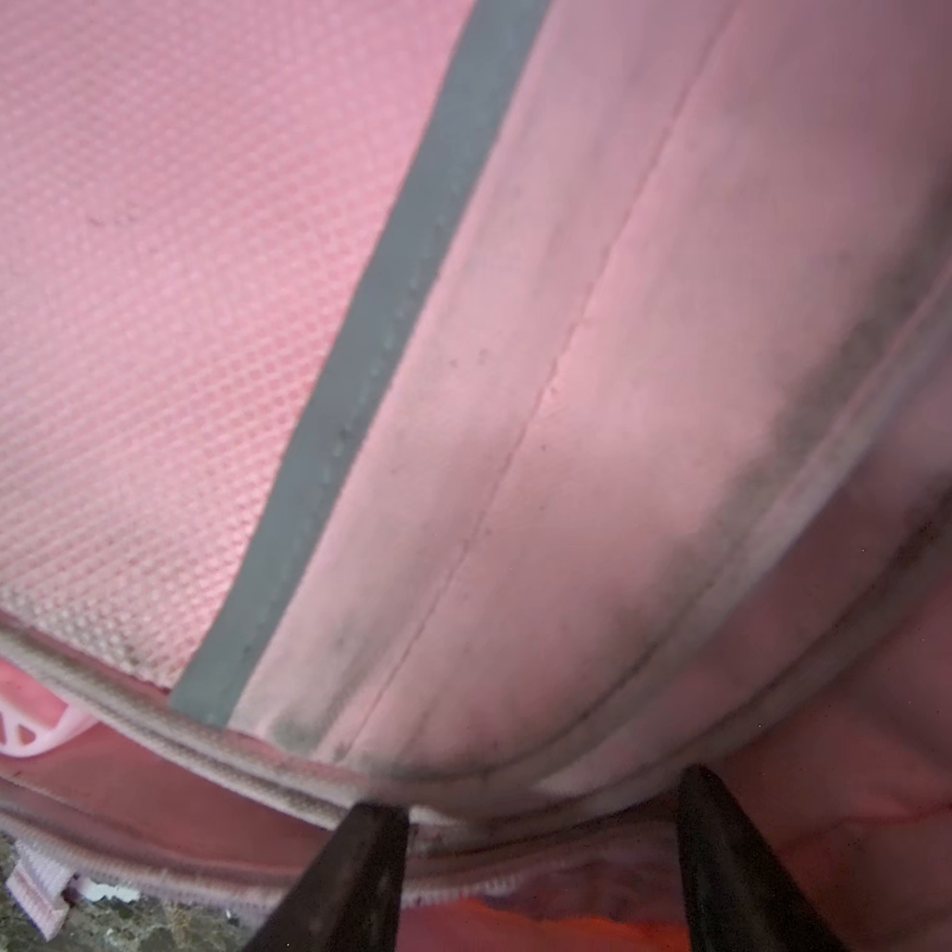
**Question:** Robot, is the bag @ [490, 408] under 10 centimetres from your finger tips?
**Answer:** yes

